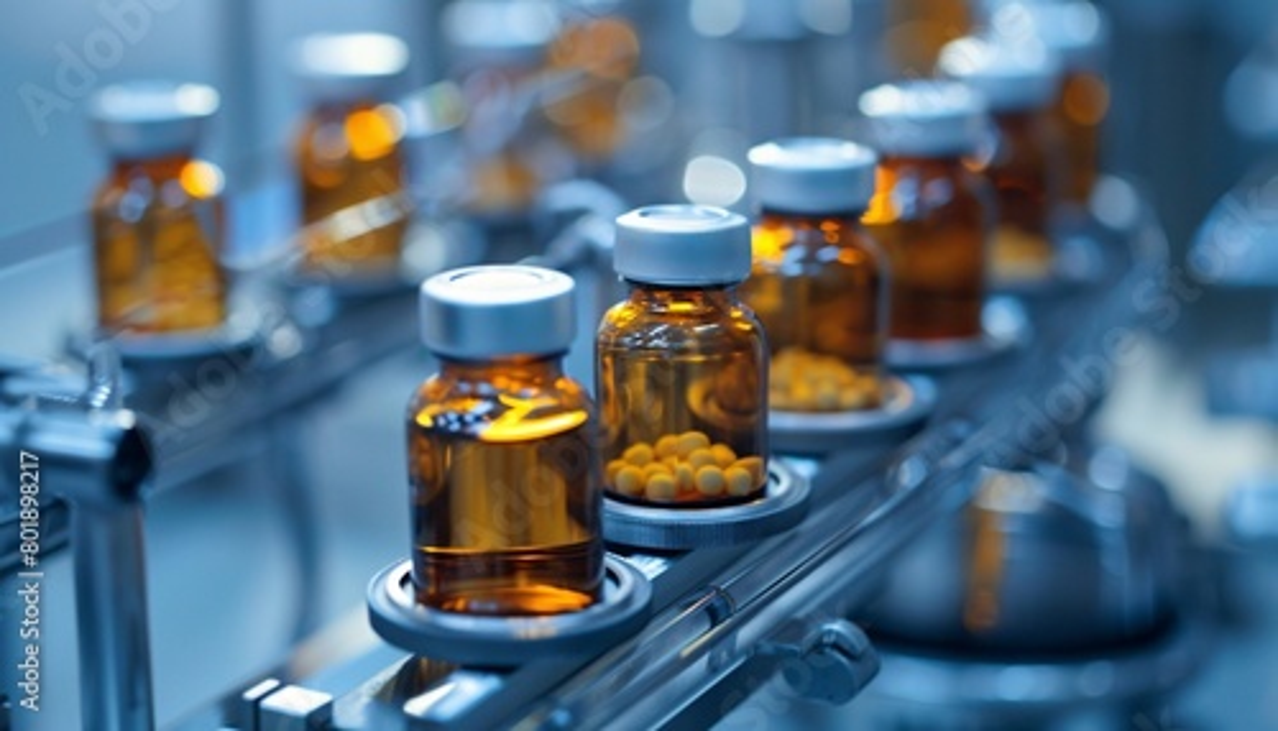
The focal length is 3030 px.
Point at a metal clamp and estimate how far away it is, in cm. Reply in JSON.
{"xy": [826, 663], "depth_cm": 58.2}
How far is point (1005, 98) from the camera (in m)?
0.770
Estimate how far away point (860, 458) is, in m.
0.639
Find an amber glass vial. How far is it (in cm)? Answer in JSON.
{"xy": [504, 451], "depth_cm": 52.9}
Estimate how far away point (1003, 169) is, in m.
0.774
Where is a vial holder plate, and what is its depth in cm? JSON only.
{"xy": [507, 630], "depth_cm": 52.5}
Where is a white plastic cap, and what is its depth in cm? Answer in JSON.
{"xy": [497, 313], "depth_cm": 51.6}
